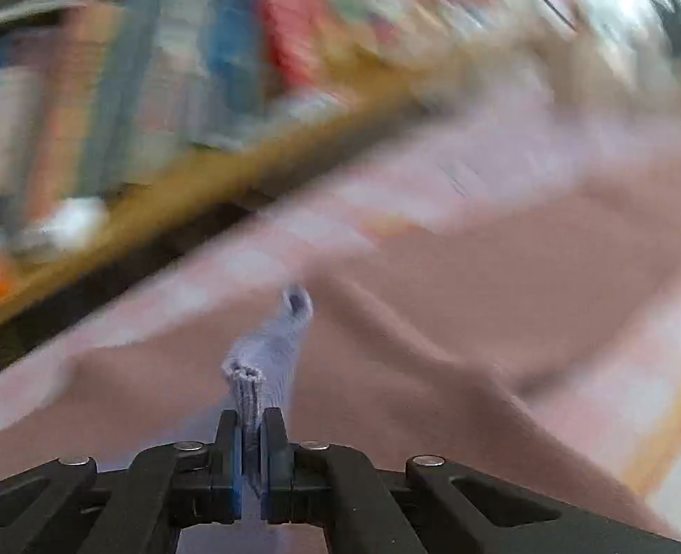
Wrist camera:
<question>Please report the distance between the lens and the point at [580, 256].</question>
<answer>11.0 inches</answer>
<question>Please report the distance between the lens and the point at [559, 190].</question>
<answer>13.3 inches</answer>
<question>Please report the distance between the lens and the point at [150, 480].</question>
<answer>3.2 inches</answer>
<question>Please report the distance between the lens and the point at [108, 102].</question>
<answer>15.3 inches</answer>
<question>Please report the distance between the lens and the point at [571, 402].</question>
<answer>8.2 inches</answer>
